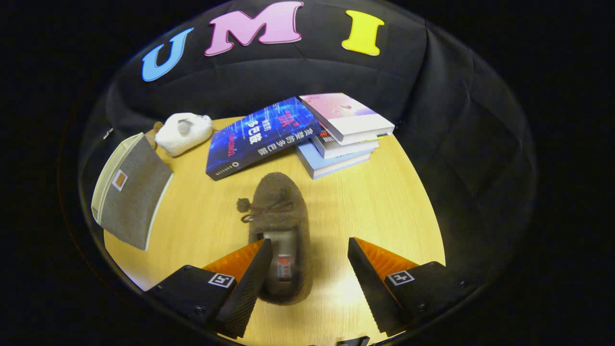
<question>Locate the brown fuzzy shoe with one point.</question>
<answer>(278, 211)</answer>
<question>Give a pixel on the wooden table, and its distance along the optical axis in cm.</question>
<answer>(374, 202), 29.6cm</answer>
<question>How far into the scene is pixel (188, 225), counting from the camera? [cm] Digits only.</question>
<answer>23.3</answer>
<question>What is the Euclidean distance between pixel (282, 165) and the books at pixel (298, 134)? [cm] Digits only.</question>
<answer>9.3</answer>
